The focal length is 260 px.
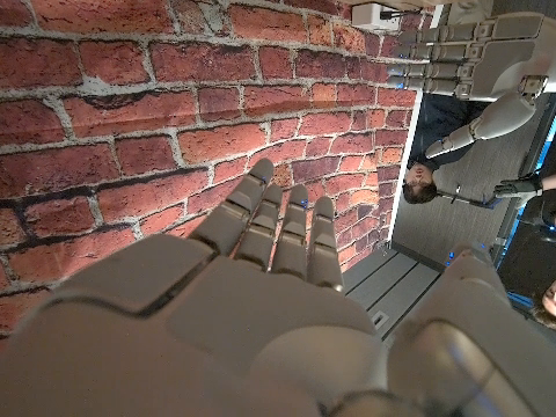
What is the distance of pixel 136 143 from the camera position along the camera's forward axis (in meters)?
0.499

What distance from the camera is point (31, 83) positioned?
0.436m

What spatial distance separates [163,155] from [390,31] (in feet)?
2.682

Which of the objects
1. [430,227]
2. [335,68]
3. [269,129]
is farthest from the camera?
[430,227]

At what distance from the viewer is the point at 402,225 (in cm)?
237.7

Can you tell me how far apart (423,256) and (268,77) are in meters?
2.305

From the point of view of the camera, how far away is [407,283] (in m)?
2.016

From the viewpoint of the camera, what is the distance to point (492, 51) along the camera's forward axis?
0.295m

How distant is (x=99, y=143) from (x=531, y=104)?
2.069ft

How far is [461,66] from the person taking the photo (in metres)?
0.319

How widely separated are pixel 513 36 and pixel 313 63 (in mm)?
451

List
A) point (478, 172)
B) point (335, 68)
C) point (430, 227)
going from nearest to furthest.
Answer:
1. point (335, 68)
2. point (478, 172)
3. point (430, 227)

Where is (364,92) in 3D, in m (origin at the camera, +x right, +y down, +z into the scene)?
(0.288, -0.354, 0.829)

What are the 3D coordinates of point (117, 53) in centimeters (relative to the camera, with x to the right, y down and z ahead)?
(-25.7, -23.2, 46.6)

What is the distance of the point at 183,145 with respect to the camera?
536 millimetres

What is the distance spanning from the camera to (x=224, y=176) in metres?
0.620

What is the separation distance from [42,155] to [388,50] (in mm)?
965

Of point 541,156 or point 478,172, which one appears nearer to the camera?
point 541,156

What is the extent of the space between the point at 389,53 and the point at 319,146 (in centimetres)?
44.4

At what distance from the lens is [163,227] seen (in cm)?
59.4

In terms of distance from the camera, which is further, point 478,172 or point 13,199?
point 478,172

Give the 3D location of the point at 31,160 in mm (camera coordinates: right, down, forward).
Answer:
(-377, -68, 456)

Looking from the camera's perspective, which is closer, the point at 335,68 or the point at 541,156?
the point at 335,68
